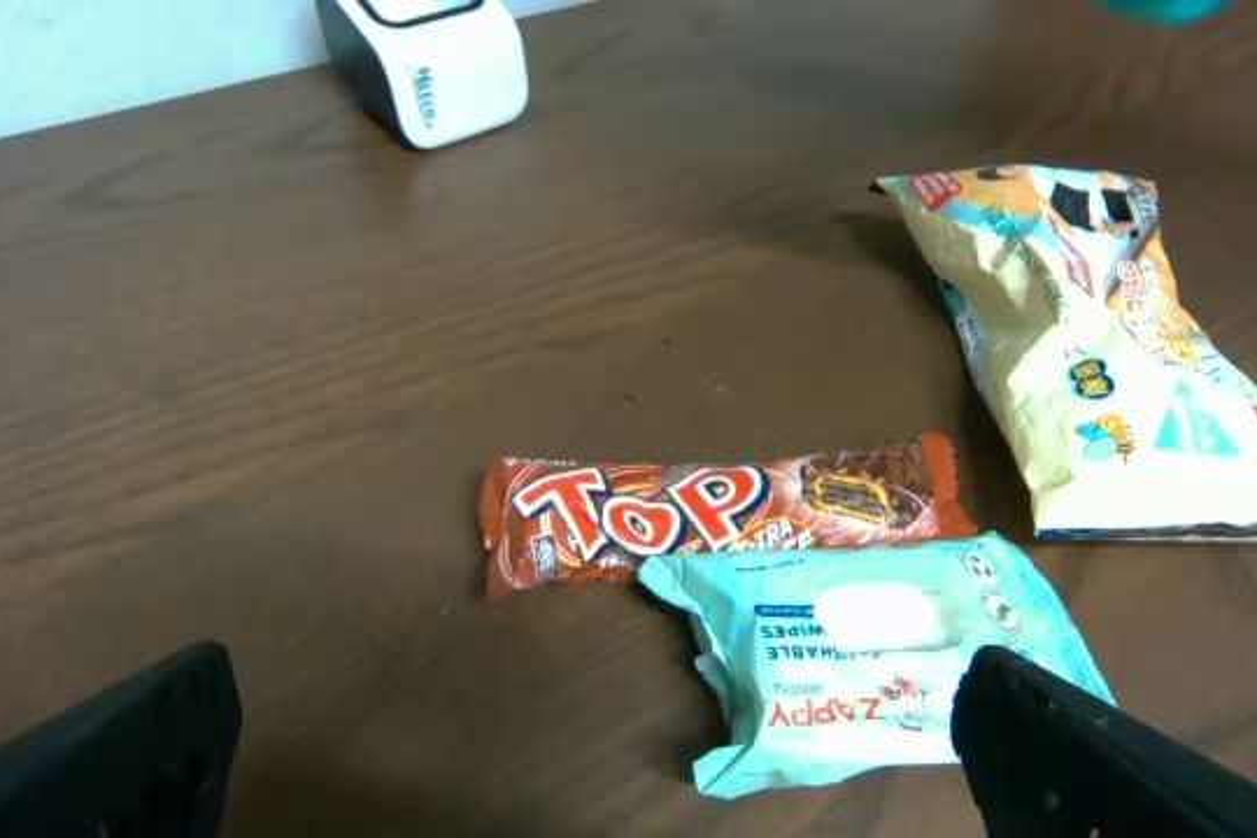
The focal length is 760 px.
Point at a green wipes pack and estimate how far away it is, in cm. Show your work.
Pixel: (843, 631)
Opposite edges: (703, 675), (1069, 620)
Span in pixels = √((1069 − 703)² + (675 − 620)²) = 370 px
Actual span ≈ 10.9 cm
Distance = focal length × actual span ÷ span in pixels = 760 × 10.9 ÷ 370 = 22.4 cm
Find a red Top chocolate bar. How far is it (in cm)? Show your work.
Pixel: (573, 515)
Opposite edges: (482, 530), (955, 470)
Span in pixels = √((955 − 482)² + (530 − 470)²) = 477 px
Actual span ≈ 17.2 cm
Distance = focal length × actual span ÷ span in pixels = 760 × 17.2 ÷ 477 = 27.4 cm
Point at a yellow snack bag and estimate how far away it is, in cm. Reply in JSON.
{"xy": [1162, 455], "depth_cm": 24.3}
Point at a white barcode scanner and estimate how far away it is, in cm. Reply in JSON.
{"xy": [429, 54], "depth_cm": 41.2}
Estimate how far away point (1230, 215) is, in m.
0.42
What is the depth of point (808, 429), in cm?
30.5
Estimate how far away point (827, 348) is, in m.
0.34
